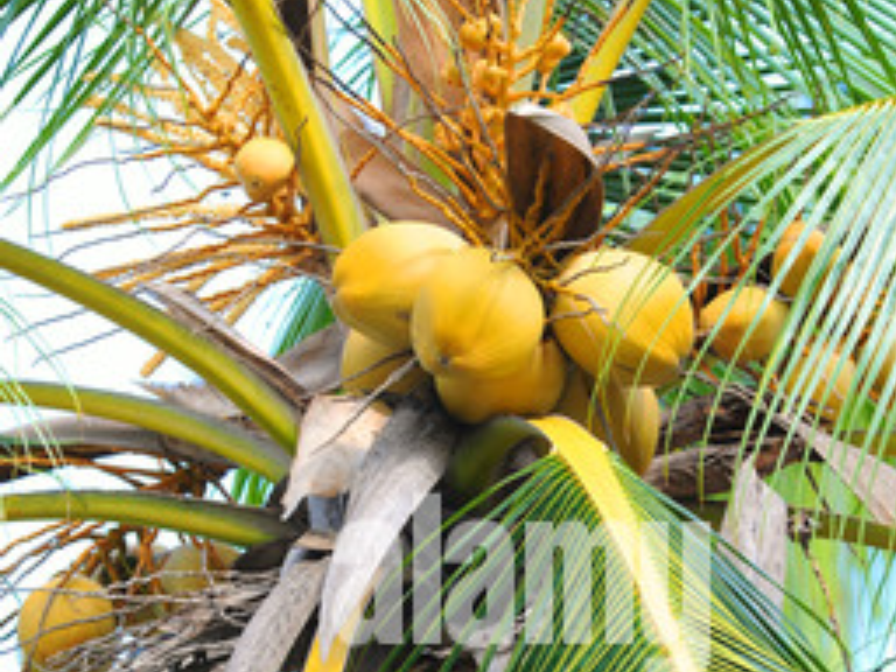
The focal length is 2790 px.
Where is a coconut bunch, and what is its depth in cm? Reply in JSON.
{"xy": [512, 330], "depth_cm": 406.8}
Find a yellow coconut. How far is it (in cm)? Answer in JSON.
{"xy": [624, 316], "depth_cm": 406.3}
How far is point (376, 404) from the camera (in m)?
4.350
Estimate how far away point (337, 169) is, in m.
4.548
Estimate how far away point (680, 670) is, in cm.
356.4
